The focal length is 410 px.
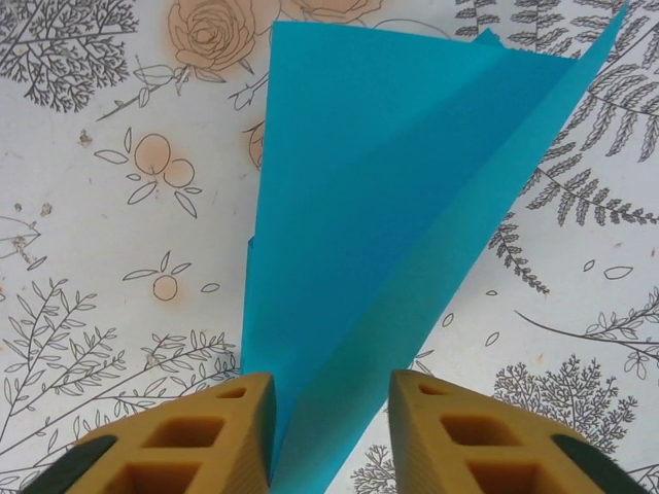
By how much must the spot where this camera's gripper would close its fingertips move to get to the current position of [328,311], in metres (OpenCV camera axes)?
(-0.001, -0.016, 0.020)

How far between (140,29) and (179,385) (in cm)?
11.3

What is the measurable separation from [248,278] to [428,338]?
6.0 centimetres

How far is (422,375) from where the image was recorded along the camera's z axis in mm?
88

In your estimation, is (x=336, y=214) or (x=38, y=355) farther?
(x=38, y=355)

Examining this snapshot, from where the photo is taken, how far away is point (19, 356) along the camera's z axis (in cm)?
13.4

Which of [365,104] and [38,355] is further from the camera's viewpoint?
[38,355]

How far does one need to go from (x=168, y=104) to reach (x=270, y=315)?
0.072 metres

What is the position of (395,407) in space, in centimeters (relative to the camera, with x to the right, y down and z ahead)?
(1.5, 3.6, 9.1)

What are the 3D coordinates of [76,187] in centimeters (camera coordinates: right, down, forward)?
(-8.1, -1.9, 12.8)

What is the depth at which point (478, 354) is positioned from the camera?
0.425 feet

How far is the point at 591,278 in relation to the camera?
12.6 cm

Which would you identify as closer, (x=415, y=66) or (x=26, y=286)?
(x=415, y=66)

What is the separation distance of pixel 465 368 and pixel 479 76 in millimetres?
88

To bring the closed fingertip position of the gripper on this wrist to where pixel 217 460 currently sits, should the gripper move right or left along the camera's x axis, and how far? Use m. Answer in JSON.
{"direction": "left", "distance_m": 0.017}

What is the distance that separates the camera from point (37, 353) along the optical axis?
0.134 metres

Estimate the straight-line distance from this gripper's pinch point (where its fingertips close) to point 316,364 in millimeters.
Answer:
21

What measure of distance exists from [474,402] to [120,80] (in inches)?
5.15

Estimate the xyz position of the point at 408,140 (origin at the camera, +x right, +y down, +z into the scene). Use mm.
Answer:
(21, -29, 110)

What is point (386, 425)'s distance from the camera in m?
0.133

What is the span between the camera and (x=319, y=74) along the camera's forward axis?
0.359 ft

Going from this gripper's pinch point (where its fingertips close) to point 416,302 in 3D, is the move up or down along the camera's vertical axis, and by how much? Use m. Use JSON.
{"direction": "up", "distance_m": 0.018}

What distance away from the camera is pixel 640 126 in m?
0.121

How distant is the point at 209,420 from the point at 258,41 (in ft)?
0.346

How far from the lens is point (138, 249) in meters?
0.129
